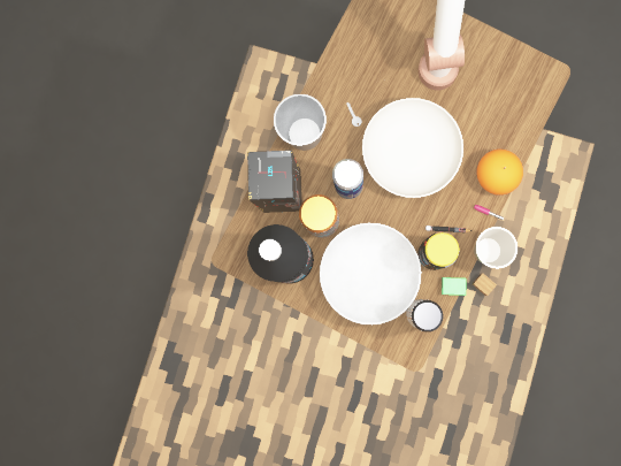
Q: I want to know how far the block near (453, 285) is from the can near (347, 178). I need it in m.
A: 0.3
Q: Give me the depth of the can near (347, 178). I need it in m.
A: 1.2
Q: What's the z-distance of the cup near (496, 247) from the camera? I need it in m.
A: 1.3
Q: How far does the spot at (354, 228) sit from the bowl near (413, 147)? I need it in m.
A: 0.2
Q: For this image, determine the depth of the bowl near (413, 147). I need it in m.
A: 1.4
Q: Distance of the spot at (334, 259) from the lens? I need it in m.
A: 1.3
Q: For this image, is the block near (453, 285) less than 0.7 meters away from the camera? Yes or no?
A: No.
Q: distance camera the spot at (283, 426)
I need it in m.
A: 1.3
